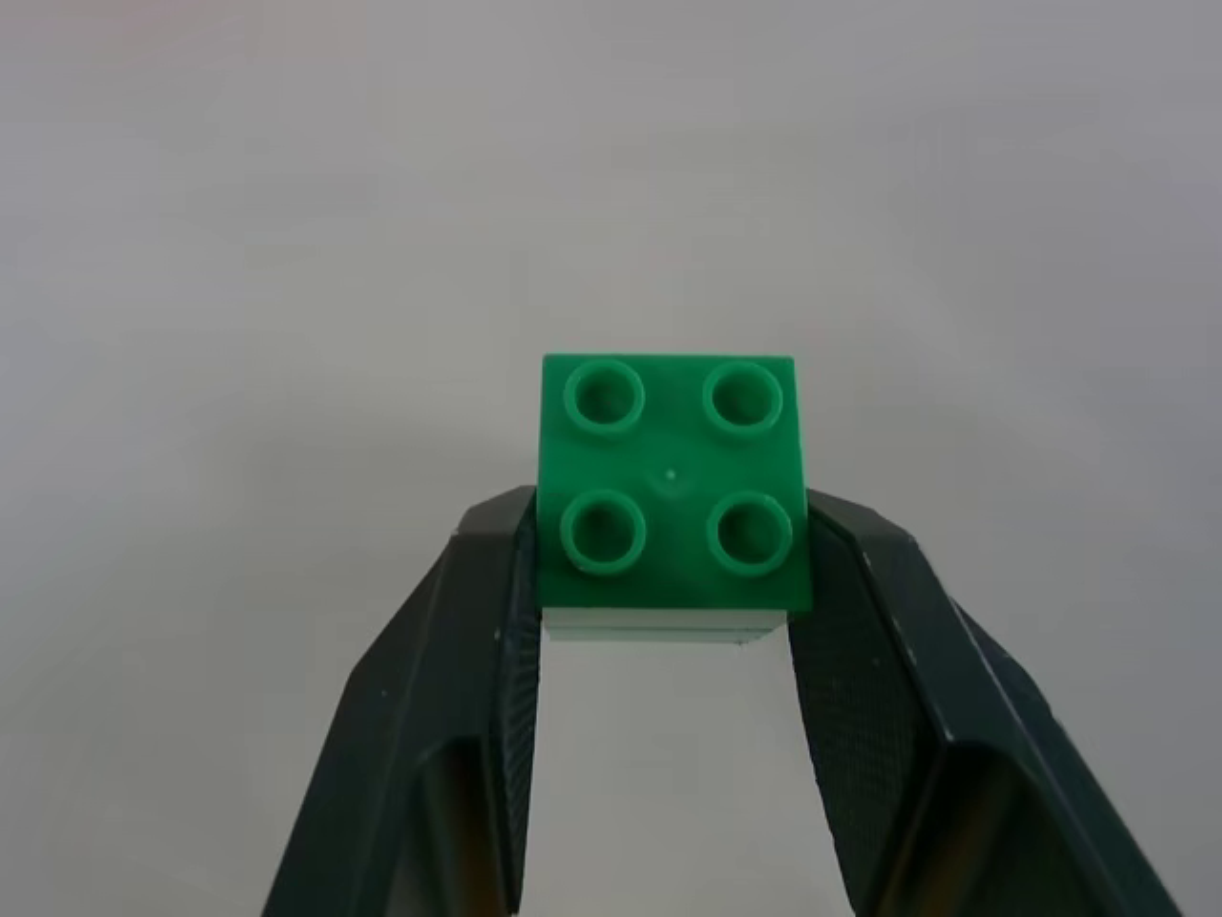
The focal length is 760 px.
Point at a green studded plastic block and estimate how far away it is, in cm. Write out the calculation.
Pixel: (673, 491)
Endpoints: (539, 481), (802, 484)
Size in pixels = sqrt((802 - 539)^2 + (484 - 481)^2) = 263 px
Physical size ≈ 3.1 cm
Distance = focal length * physical size / size in pixels = 760 * 3.1 / 263 = 9.0 cm
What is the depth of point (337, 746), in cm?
6.0
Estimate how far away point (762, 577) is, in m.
0.08
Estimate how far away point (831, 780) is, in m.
0.08
